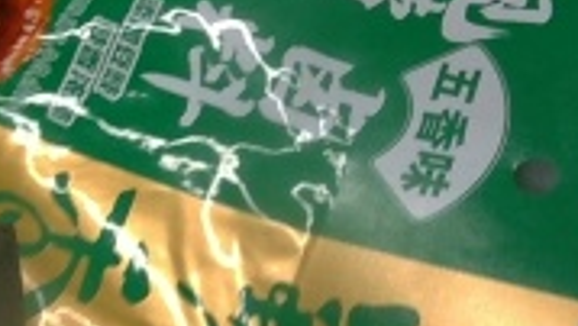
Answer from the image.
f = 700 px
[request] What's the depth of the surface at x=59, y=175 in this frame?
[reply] 15.0 cm.
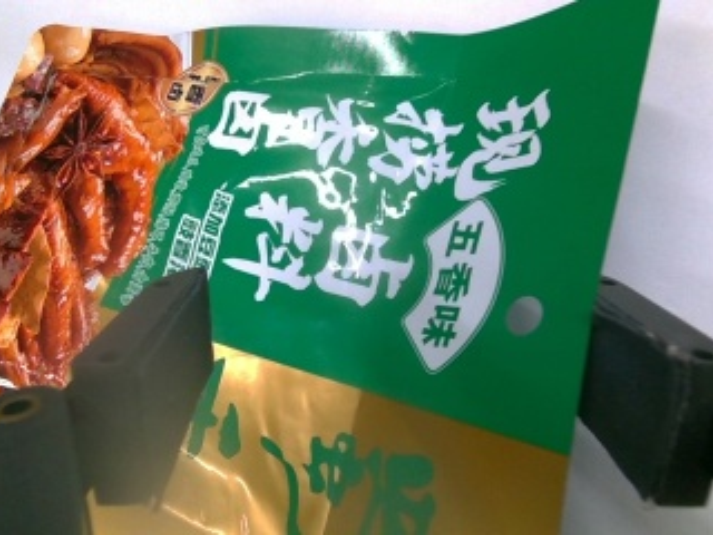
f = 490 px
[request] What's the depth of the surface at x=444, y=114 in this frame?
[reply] 13.3 cm.
